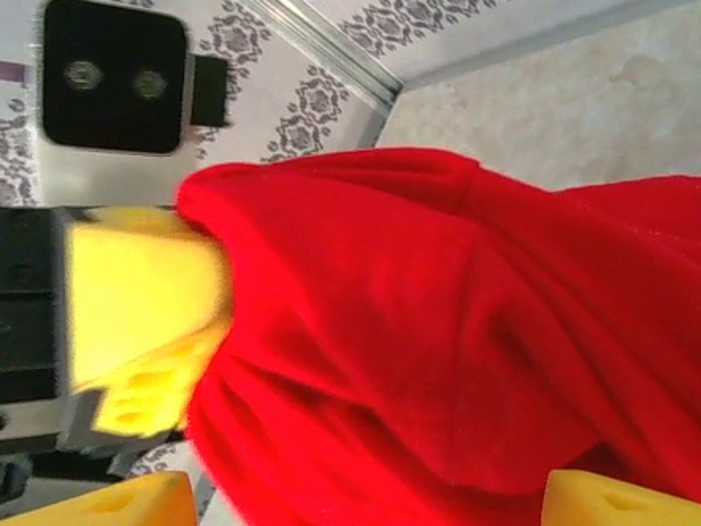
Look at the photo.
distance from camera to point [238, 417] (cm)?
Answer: 13.0 cm
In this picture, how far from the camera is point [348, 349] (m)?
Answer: 0.110 m
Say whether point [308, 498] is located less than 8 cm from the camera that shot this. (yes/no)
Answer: no
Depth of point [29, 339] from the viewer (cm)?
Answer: 16.7 cm
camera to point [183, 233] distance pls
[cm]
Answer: 12.2 cm
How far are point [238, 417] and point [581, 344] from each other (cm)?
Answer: 7.0 cm
